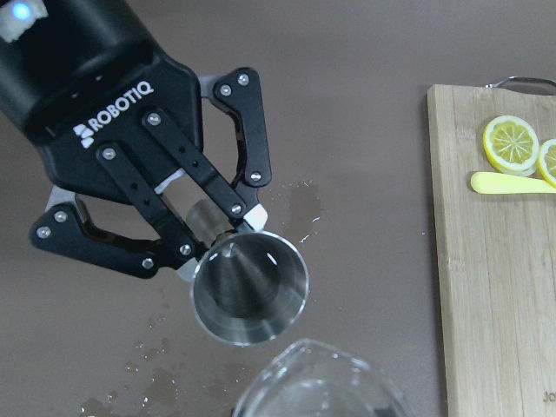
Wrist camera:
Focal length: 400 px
Input: What's the depth of the spot at pixel (42, 127) in this frame? Tell me briefly.
Output: The distance from the camera to the spot at pixel (42, 127) is 17.7 centimeters.
Input: What's the depth of the spot at pixel (476, 352) in this frame? Tell me briefly.
Output: The distance from the camera to the spot at pixel (476, 352) is 36.4 centimeters.
Input: What's the depth of the spot at pixel (532, 64) in this frame? Tell me briefly.
Output: The distance from the camera to the spot at pixel (532, 64) is 44.7 centimeters.
